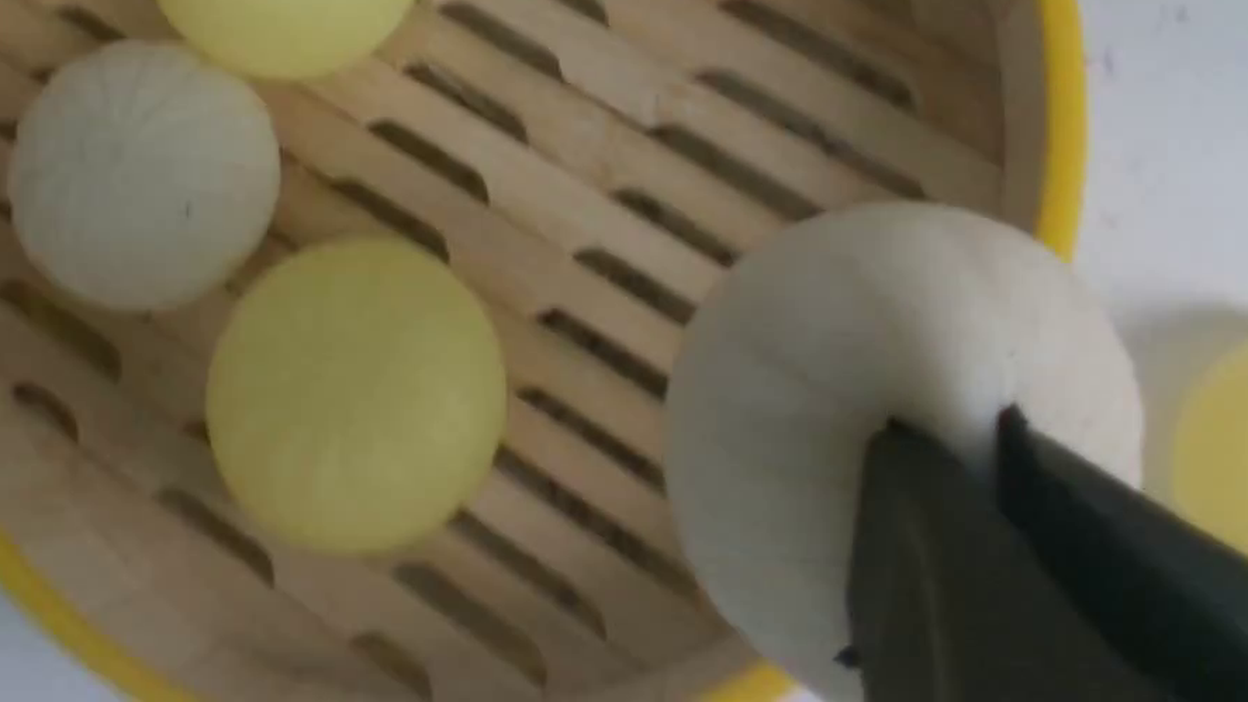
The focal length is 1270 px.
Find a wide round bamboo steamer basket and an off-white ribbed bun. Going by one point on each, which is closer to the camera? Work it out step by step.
Wide round bamboo steamer basket: at (735, 38), depth ≈ 25.0 cm
Off-white ribbed bun: at (903, 313), depth ≈ 10.9 cm
Depths: 10.9 < 25.0
Closer to the camera: off-white ribbed bun
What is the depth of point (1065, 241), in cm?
19.8
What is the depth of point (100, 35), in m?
0.272
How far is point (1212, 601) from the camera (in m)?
0.079
